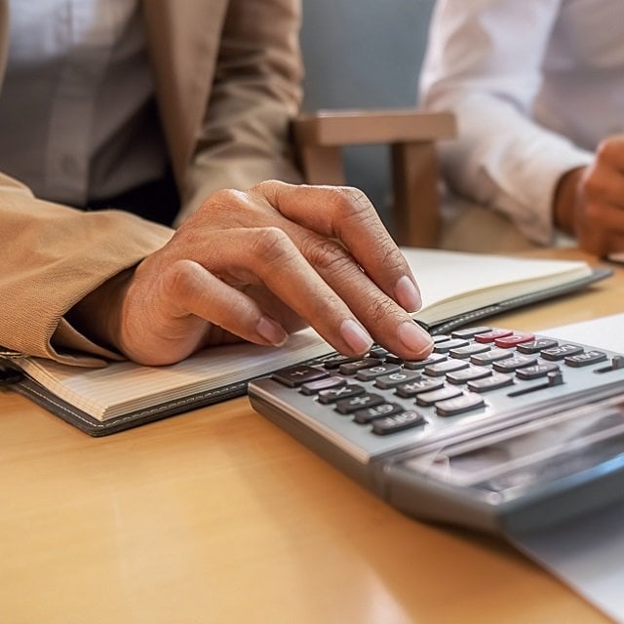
The estimated depth of the dark gray calculator key seen at x=398, y=422 from the camera is 368 mm.
